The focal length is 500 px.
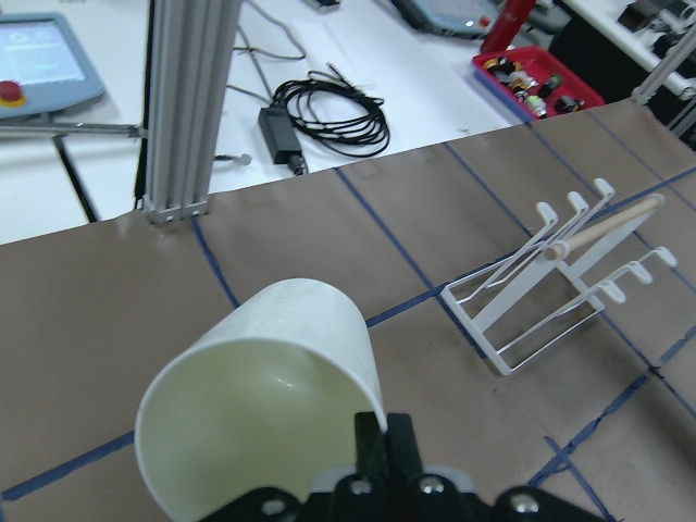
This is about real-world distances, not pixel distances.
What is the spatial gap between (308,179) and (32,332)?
1.254ft

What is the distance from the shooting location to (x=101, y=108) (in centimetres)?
76.5

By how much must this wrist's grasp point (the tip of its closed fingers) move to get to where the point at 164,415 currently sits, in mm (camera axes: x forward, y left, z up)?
(11, 76, 6)

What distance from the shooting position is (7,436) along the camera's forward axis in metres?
0.405

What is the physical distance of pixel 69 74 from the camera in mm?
737

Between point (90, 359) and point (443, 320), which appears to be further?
point (443, 320)

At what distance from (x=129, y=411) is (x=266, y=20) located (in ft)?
2.954

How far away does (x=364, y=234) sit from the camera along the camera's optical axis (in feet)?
2.226

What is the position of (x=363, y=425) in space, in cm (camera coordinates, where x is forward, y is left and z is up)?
(14.8, -0.4, -4.8)

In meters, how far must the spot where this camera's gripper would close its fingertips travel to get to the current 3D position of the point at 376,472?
0.040

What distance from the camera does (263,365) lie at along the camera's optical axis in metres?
0.211

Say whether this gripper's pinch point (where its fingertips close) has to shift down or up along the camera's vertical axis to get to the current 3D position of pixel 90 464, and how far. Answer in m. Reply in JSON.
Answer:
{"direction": "down", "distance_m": 0.108}

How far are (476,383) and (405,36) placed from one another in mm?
947

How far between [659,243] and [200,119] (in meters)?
0.831

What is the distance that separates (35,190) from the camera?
25.16 inches

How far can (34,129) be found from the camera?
0.659m

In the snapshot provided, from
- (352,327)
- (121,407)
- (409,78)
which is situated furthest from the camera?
(409,78)

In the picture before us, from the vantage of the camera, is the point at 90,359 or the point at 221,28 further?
the point at 90,359

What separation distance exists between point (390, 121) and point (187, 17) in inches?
25.44

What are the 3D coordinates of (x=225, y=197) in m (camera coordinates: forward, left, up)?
(0.634, 0.157, 0.083)

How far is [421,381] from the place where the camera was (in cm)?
56.8

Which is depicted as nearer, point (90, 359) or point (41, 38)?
point (90, 359)

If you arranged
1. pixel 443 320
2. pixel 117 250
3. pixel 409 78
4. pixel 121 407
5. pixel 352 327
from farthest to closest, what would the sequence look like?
pixel 409 78 > pixel 443 320 > pixel 117 250 > pixel 121 407 > pixel 352 327

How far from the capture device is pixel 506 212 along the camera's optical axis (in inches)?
32.03

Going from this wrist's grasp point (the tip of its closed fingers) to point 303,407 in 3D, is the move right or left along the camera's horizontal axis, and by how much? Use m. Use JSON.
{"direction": "left", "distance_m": 0.032}

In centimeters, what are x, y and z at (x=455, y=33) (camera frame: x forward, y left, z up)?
(128.8, -26.7, 58.8)

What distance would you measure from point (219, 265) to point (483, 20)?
1.129 m
